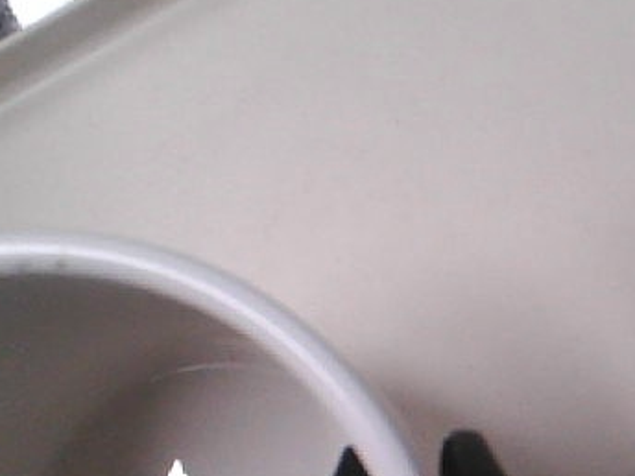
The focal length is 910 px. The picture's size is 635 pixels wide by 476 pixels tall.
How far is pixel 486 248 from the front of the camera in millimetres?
218

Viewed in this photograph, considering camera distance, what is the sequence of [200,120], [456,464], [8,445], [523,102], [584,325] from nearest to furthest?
[456,464]
[8,445]
[584,325]
[523,102]
[200,120]

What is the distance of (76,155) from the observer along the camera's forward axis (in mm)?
257

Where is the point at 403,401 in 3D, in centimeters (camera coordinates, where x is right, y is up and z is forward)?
(2.0, -3.9, 21.3)

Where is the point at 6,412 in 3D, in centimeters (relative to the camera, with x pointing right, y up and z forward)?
(-5.0, -2.8, 15.2)

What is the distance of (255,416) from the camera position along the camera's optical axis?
170 millimetres

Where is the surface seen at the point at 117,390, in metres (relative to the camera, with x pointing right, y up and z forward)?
(-0.036, -0.028, 0.170)

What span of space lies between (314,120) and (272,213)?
2.7 centimetres

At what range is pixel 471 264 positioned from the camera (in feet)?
0.71

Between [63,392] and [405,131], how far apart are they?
0.368 feet

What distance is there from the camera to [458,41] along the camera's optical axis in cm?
23.6

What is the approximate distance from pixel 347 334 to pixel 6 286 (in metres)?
0.12

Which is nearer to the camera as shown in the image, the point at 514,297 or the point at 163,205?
the point at 514,297

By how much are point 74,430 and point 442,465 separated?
0.287 feet

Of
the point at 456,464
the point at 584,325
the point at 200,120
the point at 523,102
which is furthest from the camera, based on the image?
the point at 200,120

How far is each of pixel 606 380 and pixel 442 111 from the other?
0.08 m

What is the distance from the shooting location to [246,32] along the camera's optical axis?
0.26m

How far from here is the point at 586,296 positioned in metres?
0.21

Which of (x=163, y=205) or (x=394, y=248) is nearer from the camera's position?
(x=394, y=248)

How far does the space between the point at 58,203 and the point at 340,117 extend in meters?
0.08

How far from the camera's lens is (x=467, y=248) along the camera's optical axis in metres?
0.22

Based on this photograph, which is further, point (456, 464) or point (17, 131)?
point (17, 131)

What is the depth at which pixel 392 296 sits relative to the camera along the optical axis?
22.1 centimetres
